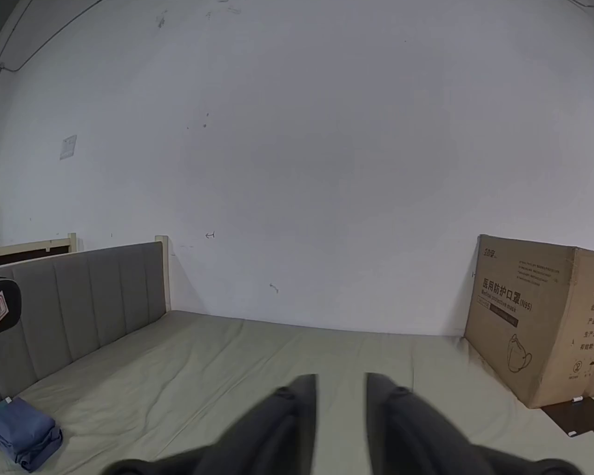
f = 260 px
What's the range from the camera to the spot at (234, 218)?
About 121.1 cm from the camera.
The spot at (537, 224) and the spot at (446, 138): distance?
Best guess: 64.4 cm.
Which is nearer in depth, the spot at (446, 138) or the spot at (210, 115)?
The spot at (446, 138), it seems.
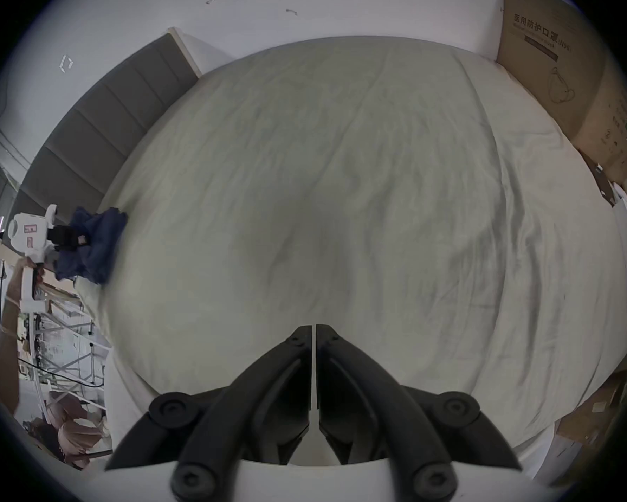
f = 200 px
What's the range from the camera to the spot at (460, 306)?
About 14.2 cm from the camera.
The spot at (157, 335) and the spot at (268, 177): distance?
Best guess: 25.7 cm.
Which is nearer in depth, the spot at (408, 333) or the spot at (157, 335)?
The spot at (408, 333), it seems.
